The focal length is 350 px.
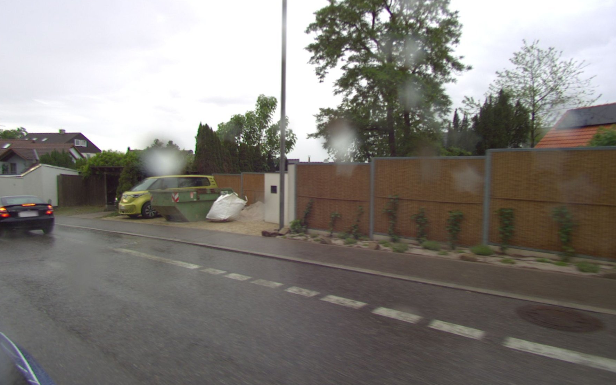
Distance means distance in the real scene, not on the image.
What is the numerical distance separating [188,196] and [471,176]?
32.7 feet

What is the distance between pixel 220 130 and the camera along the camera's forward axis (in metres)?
28.6

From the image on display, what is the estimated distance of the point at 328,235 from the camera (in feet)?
29.5

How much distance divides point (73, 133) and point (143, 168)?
63.4m

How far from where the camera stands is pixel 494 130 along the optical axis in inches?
863

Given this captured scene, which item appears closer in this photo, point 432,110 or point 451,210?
point 451,210

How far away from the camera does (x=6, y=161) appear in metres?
43.4

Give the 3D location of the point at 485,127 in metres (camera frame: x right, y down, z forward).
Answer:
(11.17, -3.98, 22.06)

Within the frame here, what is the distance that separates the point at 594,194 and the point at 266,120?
2922 centimetres

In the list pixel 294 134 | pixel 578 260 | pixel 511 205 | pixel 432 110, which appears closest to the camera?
pixel 578 260

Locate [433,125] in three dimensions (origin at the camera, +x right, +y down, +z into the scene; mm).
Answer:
(6088, -3180, 17021)

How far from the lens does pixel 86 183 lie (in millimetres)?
24142

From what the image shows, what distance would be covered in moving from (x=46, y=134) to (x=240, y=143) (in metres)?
63.8

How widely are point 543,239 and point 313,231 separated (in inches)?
204

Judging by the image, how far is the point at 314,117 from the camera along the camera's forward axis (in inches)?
666

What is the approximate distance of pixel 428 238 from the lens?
758cm

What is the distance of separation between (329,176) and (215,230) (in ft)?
12.3

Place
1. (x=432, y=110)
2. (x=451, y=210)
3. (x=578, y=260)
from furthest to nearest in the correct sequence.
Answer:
1. (x=432, y=110)
2. (x=451, y=210)
3. (x=578, y=260)

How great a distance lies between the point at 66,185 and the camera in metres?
22.2

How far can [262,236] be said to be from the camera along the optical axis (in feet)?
30.1

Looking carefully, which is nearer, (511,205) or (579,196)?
(579,196)

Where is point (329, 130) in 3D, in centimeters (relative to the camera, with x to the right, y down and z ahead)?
(105, -300, 1728)

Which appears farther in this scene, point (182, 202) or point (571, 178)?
point (182, 202)
